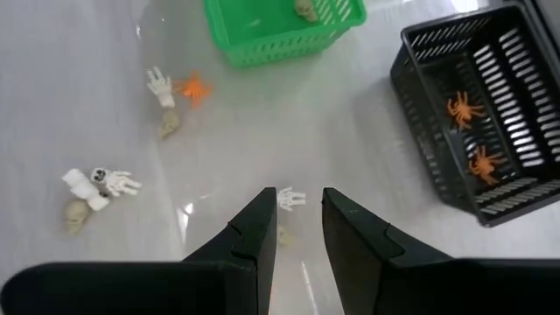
If the gripper's shell got scuffed by the orange spider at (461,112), which side, left or right in the camera's view, would the scuff most likely be on?
1) right 2) left
1

Should a centred tool travel away from or towards the left side of the frame to grab the orange spider?
1) towards 2) away from
2

